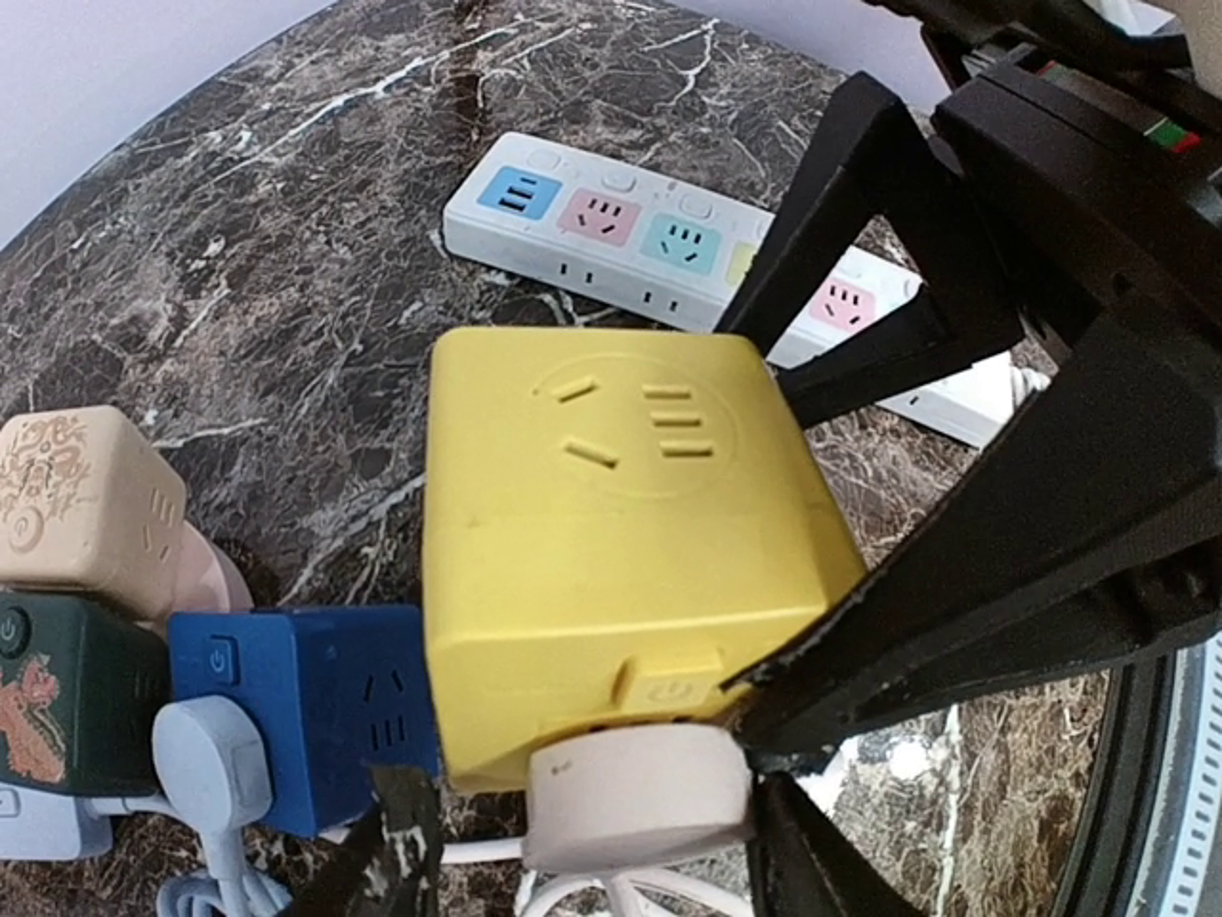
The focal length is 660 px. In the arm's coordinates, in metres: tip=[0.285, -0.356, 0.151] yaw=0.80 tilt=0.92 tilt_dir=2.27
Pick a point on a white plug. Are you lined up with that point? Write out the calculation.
White plug: pixel (631, 799)
Going straight down, the gripper lands at: (610, 809)
Gap right in the picture: about 0.000 m
Gap up in the picture: about 0.001 m
Picture right, in the arm's axes = (cos(yaw), sin(yaw)) = (cos(0.80), sin(0.80)) = (0.697, 0.717)
Picture up, in the arm's axes = (-sin(yaw), cos(yaw)) = (-0.717, 0.697)
Move = gap right * picture right + gap up * picture up = 0.000 * (0.697, 0.717) + 0.001 * (-0.717, 0.697) = (-0.001, 0.001) m
New position = tip + move = (0.285, -0.356) + (-0.001, 0.001) = (0.284, -0.355) m
Distance to move = sqrt((-0.001)^2 + 0.001^2) = 0.001 m
Lined up (within 0.02 m)? 0.001 < 0.02, so yes
